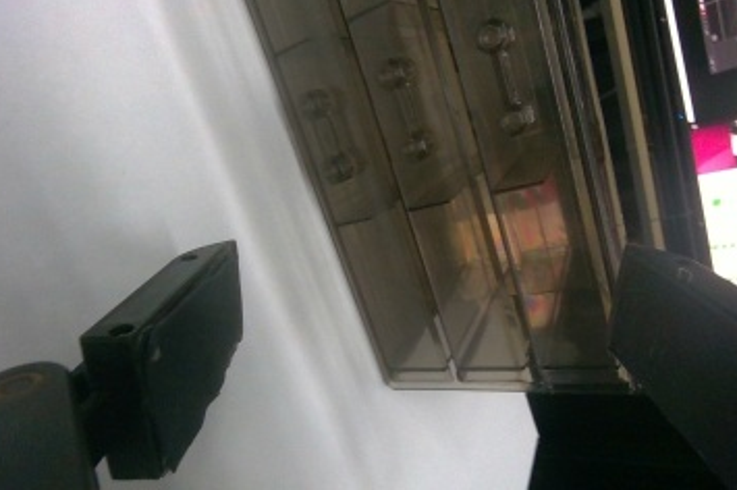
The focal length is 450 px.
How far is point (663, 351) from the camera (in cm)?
8.0
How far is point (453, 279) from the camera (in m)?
0.18
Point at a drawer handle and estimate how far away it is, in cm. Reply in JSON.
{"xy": [397, 77], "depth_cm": 15.7}
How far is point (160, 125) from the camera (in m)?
0.13
